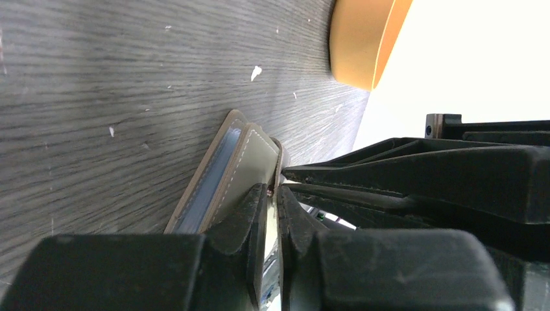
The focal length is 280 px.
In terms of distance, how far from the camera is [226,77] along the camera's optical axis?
0.124 meters

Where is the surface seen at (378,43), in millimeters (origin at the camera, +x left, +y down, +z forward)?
(-75, -82, 201)

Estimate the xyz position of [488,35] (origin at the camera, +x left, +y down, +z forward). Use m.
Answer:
(-0.393, -0.224, 0.508)

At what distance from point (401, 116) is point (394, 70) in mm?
100

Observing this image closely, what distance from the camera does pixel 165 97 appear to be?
3.83 inches

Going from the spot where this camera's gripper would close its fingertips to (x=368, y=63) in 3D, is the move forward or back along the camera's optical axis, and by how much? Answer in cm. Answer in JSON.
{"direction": "forward", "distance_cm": 6.8}

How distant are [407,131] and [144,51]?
628mm

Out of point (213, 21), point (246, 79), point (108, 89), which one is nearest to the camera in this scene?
point (108, 89)

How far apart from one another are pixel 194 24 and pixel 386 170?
98mm

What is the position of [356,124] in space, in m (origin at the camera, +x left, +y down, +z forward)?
(-0.162, -0.066, 0.558)

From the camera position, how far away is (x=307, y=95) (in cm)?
23.3

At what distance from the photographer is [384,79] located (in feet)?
1.982

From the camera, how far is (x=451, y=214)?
118 millimetres

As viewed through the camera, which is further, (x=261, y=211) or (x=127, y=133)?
(x=261, y=211)

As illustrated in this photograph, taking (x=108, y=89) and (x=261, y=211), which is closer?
(x=108, y=89)

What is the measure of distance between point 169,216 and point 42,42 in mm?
80

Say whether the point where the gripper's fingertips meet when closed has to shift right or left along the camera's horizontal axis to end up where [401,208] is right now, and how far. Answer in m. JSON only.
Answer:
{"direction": "right", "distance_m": 0.060}

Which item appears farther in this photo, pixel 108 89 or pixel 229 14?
pixel 229 14

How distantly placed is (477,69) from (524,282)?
1.916ft

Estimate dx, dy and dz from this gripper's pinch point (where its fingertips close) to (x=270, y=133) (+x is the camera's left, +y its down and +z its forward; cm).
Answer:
(0.0, -3.4, 4.0)

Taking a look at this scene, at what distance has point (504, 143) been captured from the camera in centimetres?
11.0

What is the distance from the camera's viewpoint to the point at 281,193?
0.414ft

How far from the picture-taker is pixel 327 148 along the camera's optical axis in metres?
0.382

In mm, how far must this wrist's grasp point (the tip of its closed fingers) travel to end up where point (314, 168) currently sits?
27

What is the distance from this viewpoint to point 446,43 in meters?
0.539

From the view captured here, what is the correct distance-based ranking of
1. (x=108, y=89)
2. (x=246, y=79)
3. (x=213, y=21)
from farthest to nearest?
(x=246, y=79) > (x=213, y=21) > (x=108, y=89)

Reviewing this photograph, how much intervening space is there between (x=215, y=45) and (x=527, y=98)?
0.635m
